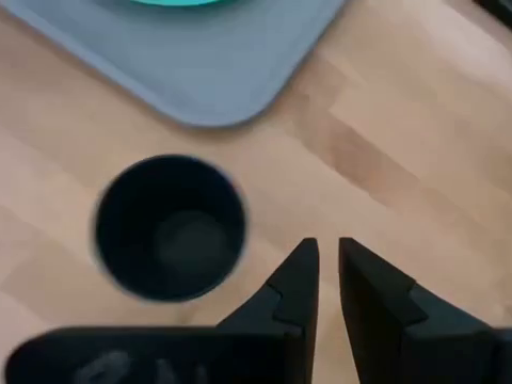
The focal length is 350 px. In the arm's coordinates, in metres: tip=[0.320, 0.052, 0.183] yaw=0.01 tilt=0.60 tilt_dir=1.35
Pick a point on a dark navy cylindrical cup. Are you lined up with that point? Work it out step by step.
Dark navy cylindrical cup: pixel (170, 226)
Where the gripper would land if lowered straight down: (276, 262)
Gap right in the image ≈ -0.090 m
Gap up in the image ≈ 0.029 m
Image right, in the arm's axes = (cos(yaw), sin(yaw)) = (cos(0.01), sin(0.01)) = (1.000, 0.010)
Image up, in the arm's axes = (-sin(yaw), cos(yaw)) = (-0.010, 1.000)
Move = gap right × image right + gap up × image up = -0.090 × (1.000, 0.010) + 0.029 × (-0.010, 1.000) = (-0.090, 0.028) m
New position = tip + move = (0.320, 0.052) + (-0.090, 0.028) = (0.230, 0.080) m
Length of the move = √((-0.090)² + 0.028²) = 0.094 m
Lined up (within 0.02 m)? 0.094 ≥ 0.02, so no
